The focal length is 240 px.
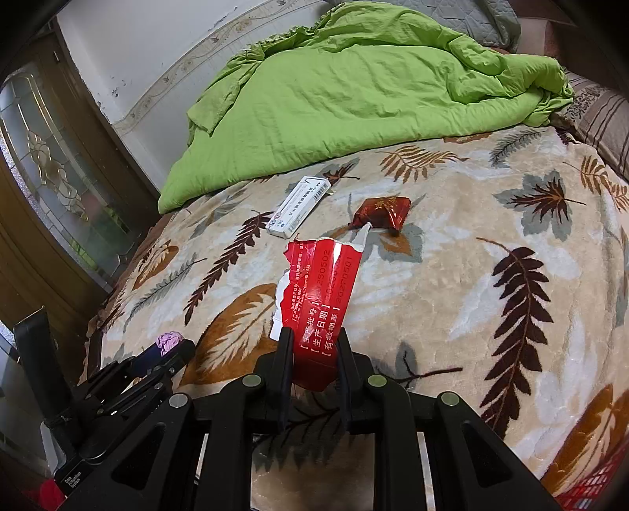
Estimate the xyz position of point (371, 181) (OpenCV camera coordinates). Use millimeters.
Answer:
(96, -143, 353)

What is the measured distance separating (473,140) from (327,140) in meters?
0.307

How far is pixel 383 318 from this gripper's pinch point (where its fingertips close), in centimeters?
8.6

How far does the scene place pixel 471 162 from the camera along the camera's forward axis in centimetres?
29.0

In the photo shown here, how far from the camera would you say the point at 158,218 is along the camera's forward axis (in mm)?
1063

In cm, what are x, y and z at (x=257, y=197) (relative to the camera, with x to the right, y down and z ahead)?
(-11.1, -15.5, 47.9)

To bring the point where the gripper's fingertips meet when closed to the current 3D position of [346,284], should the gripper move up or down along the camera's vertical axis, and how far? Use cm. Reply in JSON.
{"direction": "up", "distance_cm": 3.0}

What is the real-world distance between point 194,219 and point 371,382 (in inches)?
23.36

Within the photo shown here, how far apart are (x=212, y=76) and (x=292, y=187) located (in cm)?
76.4

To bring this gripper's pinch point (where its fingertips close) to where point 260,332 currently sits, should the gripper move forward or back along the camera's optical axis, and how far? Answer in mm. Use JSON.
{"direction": "forward", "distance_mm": 107}

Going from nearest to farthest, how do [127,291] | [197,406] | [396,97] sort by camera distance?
[197,406] < [396,97] < [127,291]

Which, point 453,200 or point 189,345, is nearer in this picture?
point 189,345

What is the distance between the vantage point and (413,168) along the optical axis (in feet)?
1.091

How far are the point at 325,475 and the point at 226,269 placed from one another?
30.1 cm

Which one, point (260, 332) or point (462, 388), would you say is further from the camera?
point (260, 332)

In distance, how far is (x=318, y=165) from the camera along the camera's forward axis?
49.4 cm

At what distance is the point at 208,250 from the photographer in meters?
0.394

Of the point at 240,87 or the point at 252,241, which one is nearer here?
the point at 252,241

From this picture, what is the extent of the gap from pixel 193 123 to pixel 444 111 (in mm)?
761

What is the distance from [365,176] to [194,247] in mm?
340

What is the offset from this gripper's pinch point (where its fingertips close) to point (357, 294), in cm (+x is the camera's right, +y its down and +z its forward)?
(4.3, -1.5, 9.4)

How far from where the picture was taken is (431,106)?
40.1 centimetres

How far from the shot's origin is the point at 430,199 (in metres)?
0.257

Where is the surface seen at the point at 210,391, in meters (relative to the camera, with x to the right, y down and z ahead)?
(-0.099, 0.120, 0.205)

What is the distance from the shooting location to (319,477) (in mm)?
125

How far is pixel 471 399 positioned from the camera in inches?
4.63

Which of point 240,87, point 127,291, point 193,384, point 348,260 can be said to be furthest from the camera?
point 240,87
